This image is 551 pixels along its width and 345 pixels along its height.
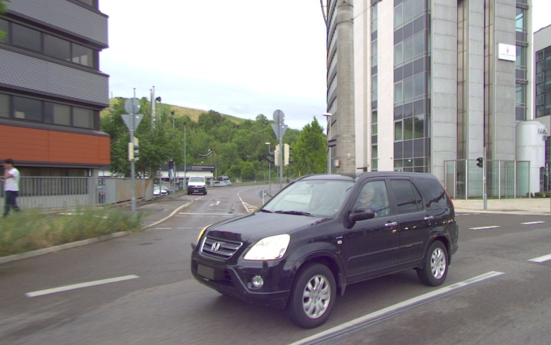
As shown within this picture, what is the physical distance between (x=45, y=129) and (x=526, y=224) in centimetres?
2468

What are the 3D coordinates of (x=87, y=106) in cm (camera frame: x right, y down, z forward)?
(-1245, -419, 2600)

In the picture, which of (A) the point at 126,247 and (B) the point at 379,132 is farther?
(B) the point at 379,132

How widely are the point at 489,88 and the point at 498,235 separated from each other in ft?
91.9

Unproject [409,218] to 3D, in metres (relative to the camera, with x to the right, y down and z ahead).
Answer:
(1.79, 0.59, 5.15)

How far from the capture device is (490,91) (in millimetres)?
34181

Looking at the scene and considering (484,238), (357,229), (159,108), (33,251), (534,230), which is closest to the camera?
(357,229)

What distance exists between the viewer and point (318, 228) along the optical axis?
4261 millimetres

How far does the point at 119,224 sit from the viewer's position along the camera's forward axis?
36.4ft

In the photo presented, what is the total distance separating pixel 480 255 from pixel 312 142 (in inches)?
1437

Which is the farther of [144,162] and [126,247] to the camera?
[144,162]

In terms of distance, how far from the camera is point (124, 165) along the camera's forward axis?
103ft

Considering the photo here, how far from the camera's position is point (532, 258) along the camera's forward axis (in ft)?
25.0

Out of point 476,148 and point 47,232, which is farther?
point 476,148

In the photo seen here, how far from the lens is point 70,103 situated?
24.9m

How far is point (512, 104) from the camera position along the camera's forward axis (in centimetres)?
3428

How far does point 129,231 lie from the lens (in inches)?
451

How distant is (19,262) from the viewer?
7484mm

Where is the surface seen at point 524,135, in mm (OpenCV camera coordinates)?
(23084, -3337, 35980)

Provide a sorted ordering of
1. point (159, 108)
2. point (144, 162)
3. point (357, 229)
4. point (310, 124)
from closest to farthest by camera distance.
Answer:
point (357, 229) → point (144, 162) → point (159, 108) → point (310, 124)

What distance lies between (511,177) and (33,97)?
37.1m

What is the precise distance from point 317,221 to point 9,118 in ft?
77.1

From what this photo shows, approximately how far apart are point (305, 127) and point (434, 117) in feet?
53.2
